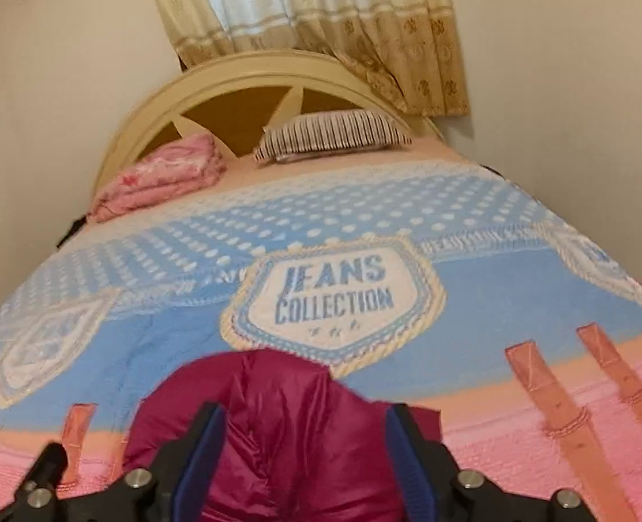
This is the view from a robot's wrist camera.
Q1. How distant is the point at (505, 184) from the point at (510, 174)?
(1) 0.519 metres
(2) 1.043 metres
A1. 2

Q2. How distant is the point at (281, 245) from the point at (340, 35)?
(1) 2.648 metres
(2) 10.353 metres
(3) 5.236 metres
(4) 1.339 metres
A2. 4

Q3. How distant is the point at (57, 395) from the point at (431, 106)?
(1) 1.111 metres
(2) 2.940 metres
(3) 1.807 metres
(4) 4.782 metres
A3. 3

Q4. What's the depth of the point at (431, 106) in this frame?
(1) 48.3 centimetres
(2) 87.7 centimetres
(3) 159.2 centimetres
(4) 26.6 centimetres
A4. 3

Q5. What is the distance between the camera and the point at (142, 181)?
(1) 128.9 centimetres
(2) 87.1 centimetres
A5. 1

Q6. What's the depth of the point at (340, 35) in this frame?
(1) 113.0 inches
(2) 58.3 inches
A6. 2

